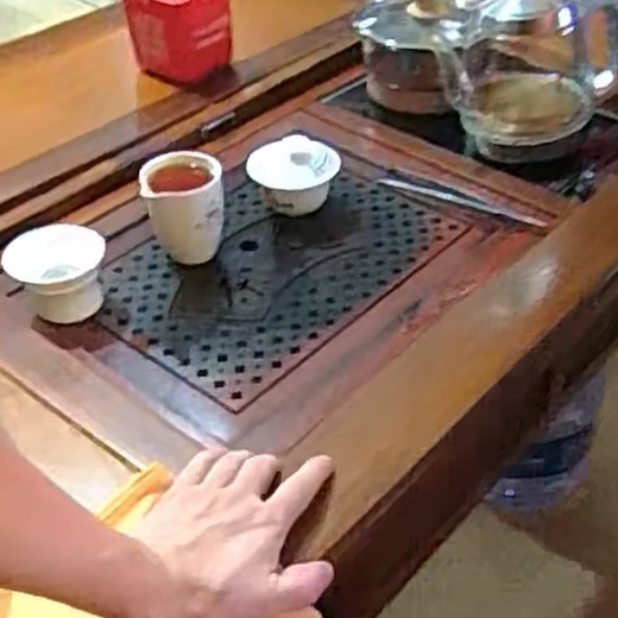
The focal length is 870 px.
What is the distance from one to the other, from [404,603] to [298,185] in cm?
79.2

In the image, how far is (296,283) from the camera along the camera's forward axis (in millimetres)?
803

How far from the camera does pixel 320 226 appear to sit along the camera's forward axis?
86.9 cm

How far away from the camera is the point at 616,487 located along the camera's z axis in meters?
1.530

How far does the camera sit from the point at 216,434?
64.5 cm

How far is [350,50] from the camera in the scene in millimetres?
1128

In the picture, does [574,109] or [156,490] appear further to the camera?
[574,109]

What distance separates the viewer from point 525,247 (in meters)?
0.823

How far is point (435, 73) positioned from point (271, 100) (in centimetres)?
20.0

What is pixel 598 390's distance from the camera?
1.368 m

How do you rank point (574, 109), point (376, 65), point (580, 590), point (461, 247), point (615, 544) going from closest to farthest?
point (461, 247), point (574, 109), point (376, 65), point (580, 590), point (615, 544)

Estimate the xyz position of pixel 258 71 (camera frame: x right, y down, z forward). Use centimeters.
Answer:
(-5.9, -28.6, 109.4)

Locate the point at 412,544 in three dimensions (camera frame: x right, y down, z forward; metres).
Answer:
(0.088, 0.200, 0.718)

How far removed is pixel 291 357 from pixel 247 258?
0.479ft

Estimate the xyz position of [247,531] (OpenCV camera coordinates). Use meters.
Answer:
(-0.036, 0.129, 0.499)

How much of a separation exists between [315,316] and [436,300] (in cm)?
10.9

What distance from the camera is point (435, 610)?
1.345 meters

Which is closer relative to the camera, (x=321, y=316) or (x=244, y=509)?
(x=244, y=509)

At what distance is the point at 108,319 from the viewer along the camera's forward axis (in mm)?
777

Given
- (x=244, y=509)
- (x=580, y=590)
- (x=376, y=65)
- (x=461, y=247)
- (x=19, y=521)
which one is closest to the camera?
(x=19, y=521)

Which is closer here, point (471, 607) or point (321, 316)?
point (321, 316)

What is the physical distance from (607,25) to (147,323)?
2.089 feet

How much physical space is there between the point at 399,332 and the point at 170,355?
19.3cm
